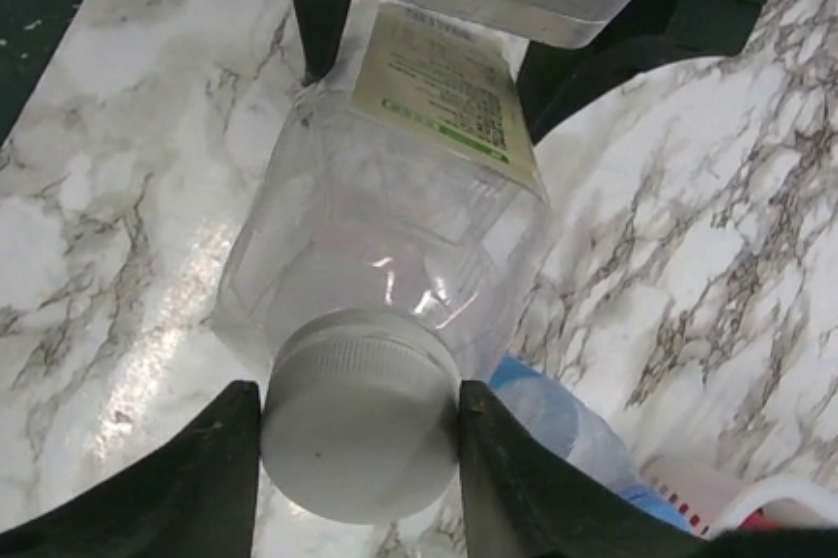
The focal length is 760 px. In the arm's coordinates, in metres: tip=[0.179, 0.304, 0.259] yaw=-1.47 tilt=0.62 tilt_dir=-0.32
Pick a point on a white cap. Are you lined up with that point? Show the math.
White cap: at (358, 419)
Where the gripper would land, going straight down: (360, 399)
Offset right in the picture: about -0.002 m
Offset up in the picture: about 0.000 m
Picture right, in the arm's axes = (cos(yaw), sin(yaw)) = (cos(-1.47), sin(-1.47)) = (0.101, -0.995)
Picture up, in the arm's axes = (-sin(yaw), cos(yaw)) = (0.995, 0.101)
Move = offset right * picture right + offset up * picture up = -0.002 * (0.101, -0.995) + 0.000 * (0.995, 0.101) = (0.000, 0.002) m
New position = tip + move = (0.179, 0.304) + (0.000, 0.002) = (0.179, 0.306) m
Distance to move = sqrt(0.000^2 + 0.002^2) = 0.002 m
Lined up (within 0.02 m)? 0.002 < 0.02, so yes
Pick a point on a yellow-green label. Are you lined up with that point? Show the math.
Yellow-green label: at (435, 78)
Where the gripper would land, going straight down: (360, 399)
Offset right in the picture: about 0.047 m
Offset up in the picture: about 0.059 m
Picture right, in the arm's axes = (cos(yaw), sin(yaw)) = (cos(-1.47), sin(-1.47)) = (0.101, -0.995)
Picture up, in the arm's axes = (-sin(yaw), cos(yaw)) = (0.995, 0.101)
Move = offset right * picture right + offset up * picture up = 0.047 * (0.101, -0.995) + 0.059 * (0.995, 0.101) = (0.063, -0.041) m
New position = tip + move = (0.179, 0.304) + (0.063, -0.041) = (0.242, 0.263) m
Distance to move = sqrt(0.063^2 + (-0.041)^2) = 0.075 m
Lined up (within 0.02 m)? 0.075 >= 0.02, so no
